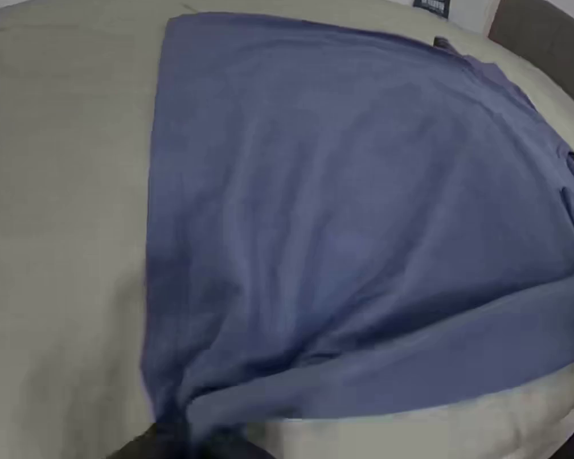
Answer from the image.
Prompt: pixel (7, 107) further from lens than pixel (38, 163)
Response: yes

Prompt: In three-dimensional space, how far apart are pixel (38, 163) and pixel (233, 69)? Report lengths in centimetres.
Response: Around 19.2 centimetres, point to point.

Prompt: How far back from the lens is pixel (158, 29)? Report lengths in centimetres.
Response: About 34.2 centimetres.

